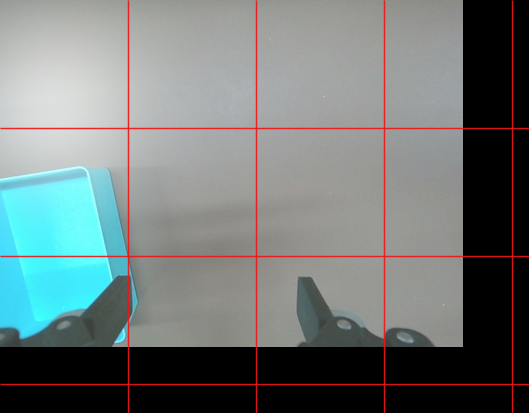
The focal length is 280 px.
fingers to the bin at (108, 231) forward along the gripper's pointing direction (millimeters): 336
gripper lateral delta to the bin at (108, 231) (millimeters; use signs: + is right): -216
